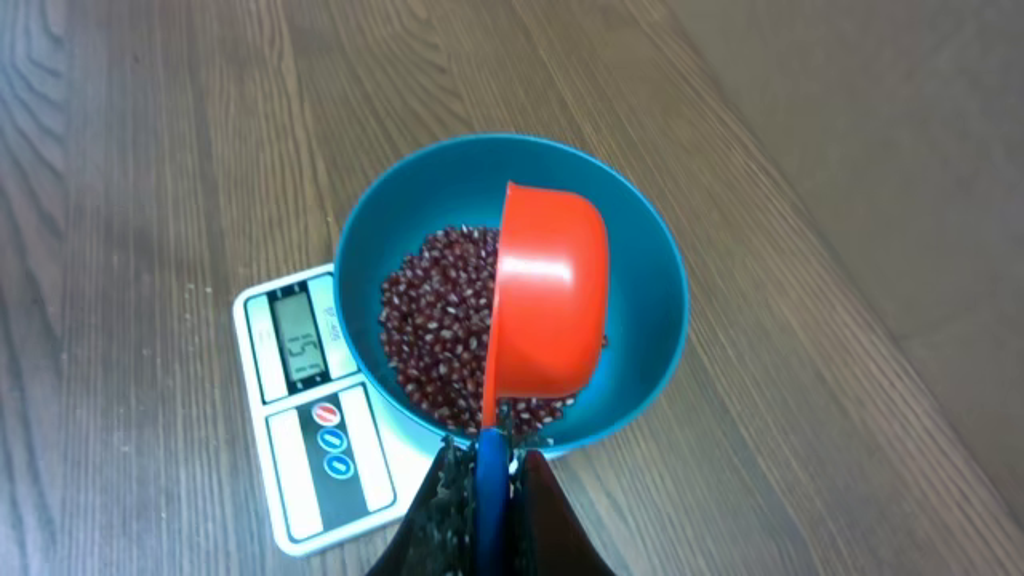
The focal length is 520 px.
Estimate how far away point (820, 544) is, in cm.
30.9
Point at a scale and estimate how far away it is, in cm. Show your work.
Pixel: (346, 453)
Endpoints: (294, 275), (369, 530)
Size in the image = sqrt((369 - 294)**2 + (530 - 275)**2) = 266 px
Real size ~ 15.2 cm
Distance = focal length * real size / size in the image = 520 * 15.2 / 266 = 29.7 cm
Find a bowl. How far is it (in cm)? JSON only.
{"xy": [439, 191], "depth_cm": 29.2}
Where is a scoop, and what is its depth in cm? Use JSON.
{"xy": [549, 309], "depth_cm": 12.9}
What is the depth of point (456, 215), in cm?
31.1
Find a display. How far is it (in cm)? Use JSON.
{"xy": [293, 312], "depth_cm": 30.5}
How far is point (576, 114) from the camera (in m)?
0.45
